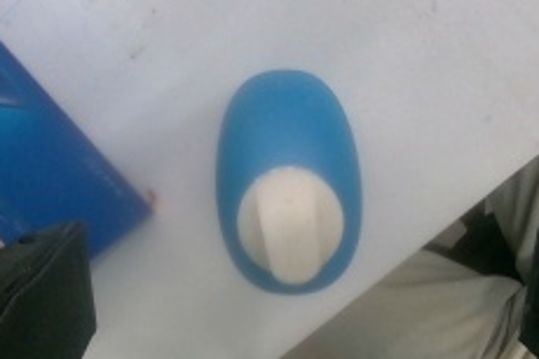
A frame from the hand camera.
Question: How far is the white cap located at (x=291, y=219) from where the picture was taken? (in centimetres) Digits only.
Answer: 14.9

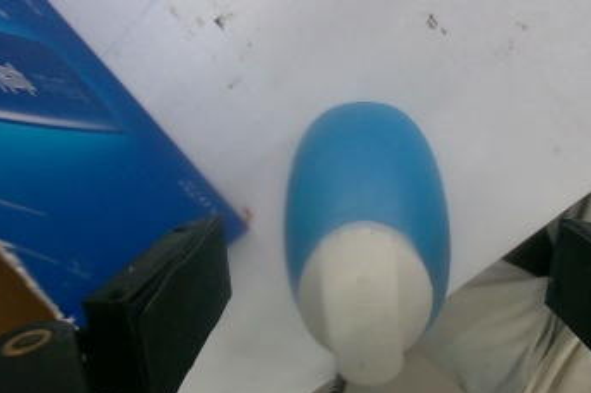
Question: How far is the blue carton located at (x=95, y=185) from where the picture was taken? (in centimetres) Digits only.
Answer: 17.6

